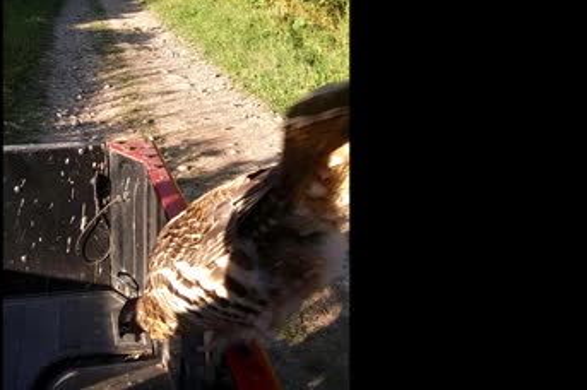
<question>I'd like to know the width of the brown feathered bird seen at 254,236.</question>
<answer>The brown feathered bird seen at 254,236 is approximately 0.17 m in width.</answer>
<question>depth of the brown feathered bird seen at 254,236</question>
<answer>The photo places the brown feathered bird seen at 254,236 at a depth of 1.48 m.</answer>
